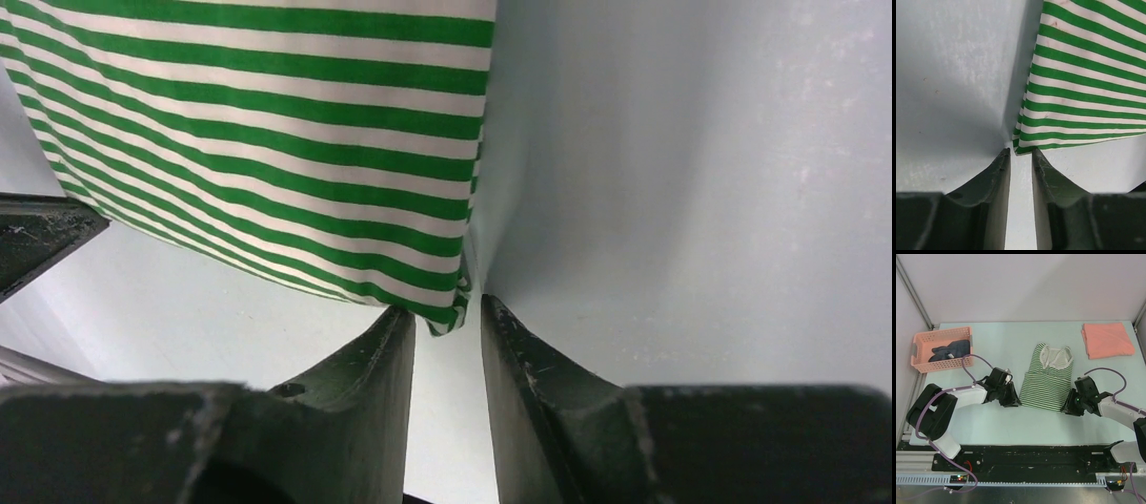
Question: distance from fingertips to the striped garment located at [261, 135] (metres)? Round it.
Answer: 0.08 meters.

